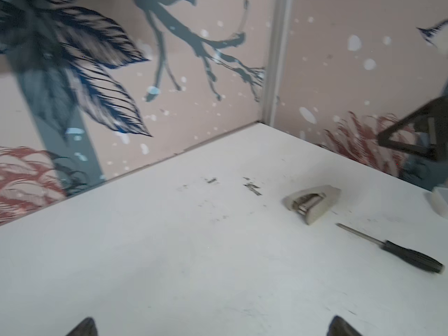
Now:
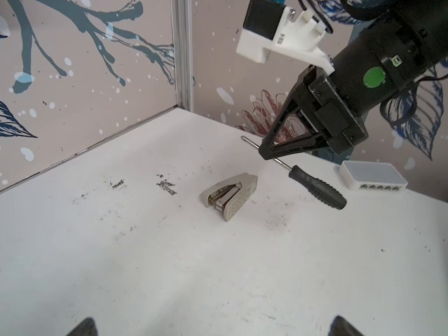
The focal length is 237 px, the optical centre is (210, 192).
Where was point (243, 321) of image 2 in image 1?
[324, 309]
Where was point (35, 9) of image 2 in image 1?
[170, 40]
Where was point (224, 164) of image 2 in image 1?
[305, 176]
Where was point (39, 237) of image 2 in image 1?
[155, 211]
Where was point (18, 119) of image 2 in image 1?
[143, 121]
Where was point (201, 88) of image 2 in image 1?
[284, 106]
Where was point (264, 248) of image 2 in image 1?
[345, 254]
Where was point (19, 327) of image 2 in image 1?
[145, 270]
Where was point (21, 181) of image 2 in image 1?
[136, 169]
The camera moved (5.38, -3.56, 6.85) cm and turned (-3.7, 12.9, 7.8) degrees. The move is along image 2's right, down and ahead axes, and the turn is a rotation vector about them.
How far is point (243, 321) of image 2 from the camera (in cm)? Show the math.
In image 1: (324, 309)
Lens distortion: small, but non-square pixels can throw off triangulation
Estimated depth: about 27.6 cm
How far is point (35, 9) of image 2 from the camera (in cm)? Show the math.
In image 1: (170, 40)
Lens distortion: small, but non-square pixels can throw off triangulation
Estimated depth: about 41.0 cm
